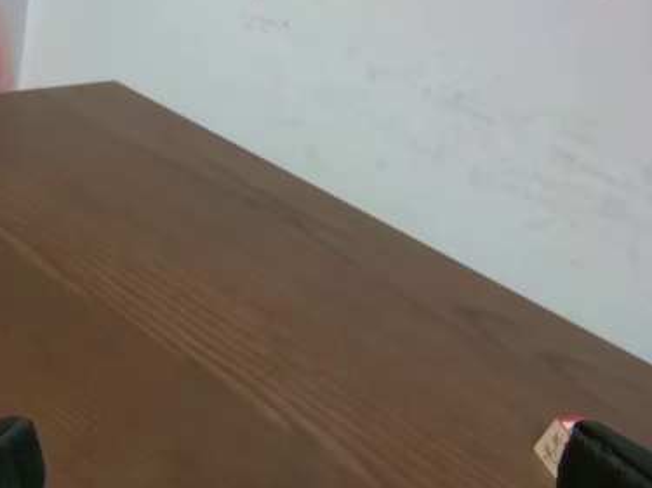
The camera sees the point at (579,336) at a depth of 58.4 cm.
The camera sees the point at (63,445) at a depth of 27.0 cm.
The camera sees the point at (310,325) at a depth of 43.1 cm.
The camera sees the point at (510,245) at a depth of 63.4 cm.
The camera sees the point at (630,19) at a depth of 53.4 cm.
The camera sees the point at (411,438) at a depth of 36.6 cm.
